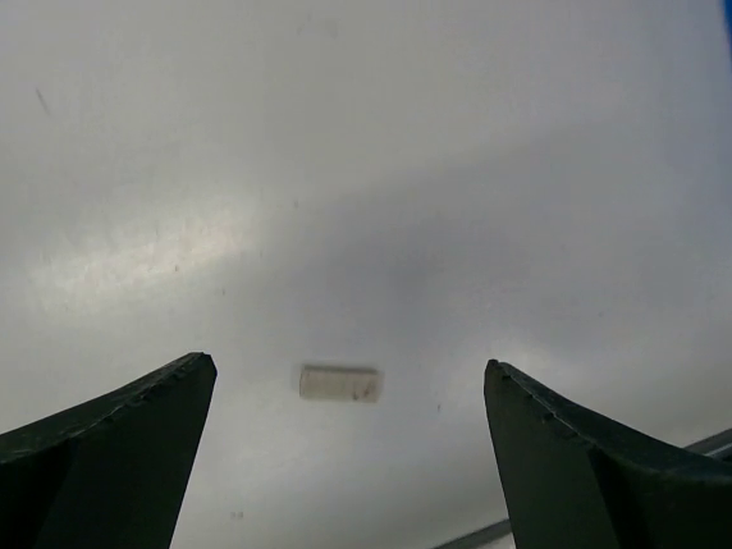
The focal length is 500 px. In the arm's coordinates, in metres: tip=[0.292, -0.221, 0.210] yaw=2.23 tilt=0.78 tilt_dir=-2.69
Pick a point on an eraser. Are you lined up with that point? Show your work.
Eraser: pixel (339, 383)
Where the gripper would land, going straight down: (299, 301)
Gap right in the image ≈ 0.026 m
Gap up in the image ≈ -0.057 m
Image right, in the arm's axes = (cos(yaw), sin(yaw)) = (cos(2.23), sin(2.23)) = (-0.612, 0.790)
Image up, in the arm's axes = (-sin(yaw), cos(yaw)) = (-0.790, -0.612)
Move = gap right · image right + gap up · image up = 0.026 · (-0.612, 0.790) + (-0.057) · (-0.790, -0.612) = (0.029, 0.055) m
Target = tip + move = (0.292, -0.221) + (0.029, 0.055) = (0.321, -0.166) m
Distance to move = √(0.029² + 0.055²) = 0.062 m
Lined up (within 0.02 m)? 0.062 ≥ 0.02, so no
